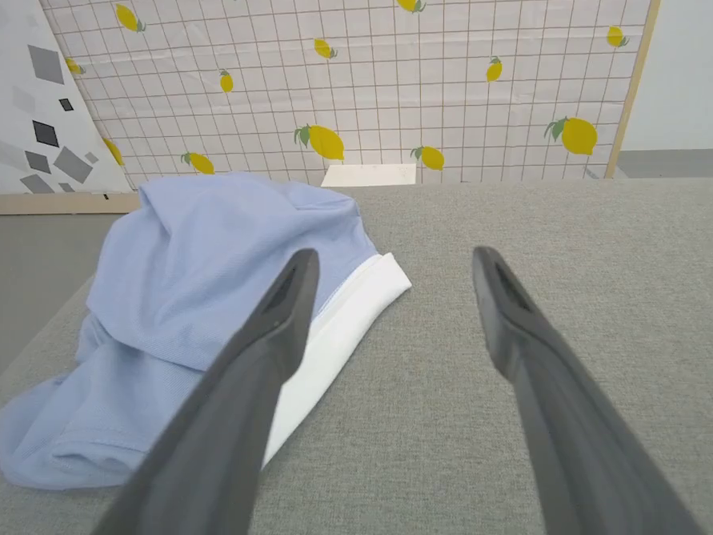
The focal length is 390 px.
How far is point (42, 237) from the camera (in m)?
1.094
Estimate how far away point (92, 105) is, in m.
0.938
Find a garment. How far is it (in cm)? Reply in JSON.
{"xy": [206, 279], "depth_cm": 25.1}
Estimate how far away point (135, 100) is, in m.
0.921
